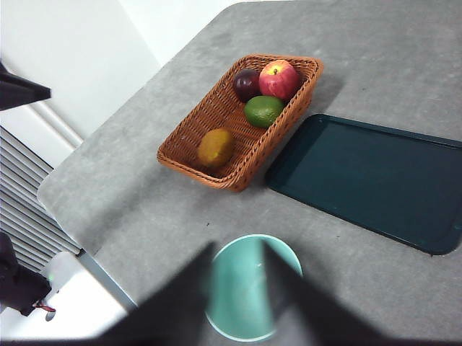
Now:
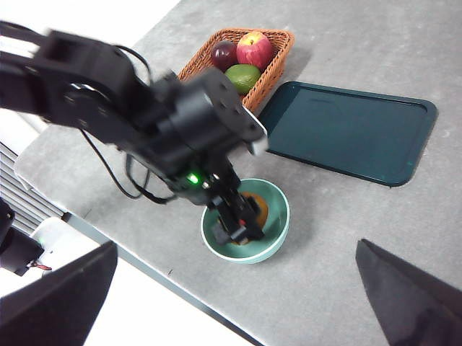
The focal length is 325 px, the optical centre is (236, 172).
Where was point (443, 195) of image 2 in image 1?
out of view
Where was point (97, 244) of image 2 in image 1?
[102, 287]
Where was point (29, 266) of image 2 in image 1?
[34, 306]
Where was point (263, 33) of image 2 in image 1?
[288, 61]
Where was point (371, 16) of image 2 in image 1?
[415, 39]
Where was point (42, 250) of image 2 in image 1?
[50, 289]
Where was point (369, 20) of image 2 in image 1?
[412, 44]
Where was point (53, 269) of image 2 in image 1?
[56, 311]
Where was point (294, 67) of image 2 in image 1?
[323, 97]
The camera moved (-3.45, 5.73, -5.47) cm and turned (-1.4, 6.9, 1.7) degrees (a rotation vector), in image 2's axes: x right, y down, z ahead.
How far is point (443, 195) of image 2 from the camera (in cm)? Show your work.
Match in image 1: out of view, so can't triangulate
Depth ≈ 41.5 cm
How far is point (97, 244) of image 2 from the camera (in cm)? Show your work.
Match in image 1: (102, 287)
Lens distortion: small
With the camera's turn undone = (102, 287) rotated by (1.4, -6.9, -1.7) degrees = (59, 289)
Parallax in y = 289 - 244 = 45 px
Pixels from centre = 289 - 172 = 117 px
Depth = (focal length * move down - pixels from centre * move ahead) / parallax = (325 * 5.73 - 117 * (-5.47)) / 45 = (1862.25 - (-639.99)) / 45 = 2502.24 / 45 = 55.6 cm
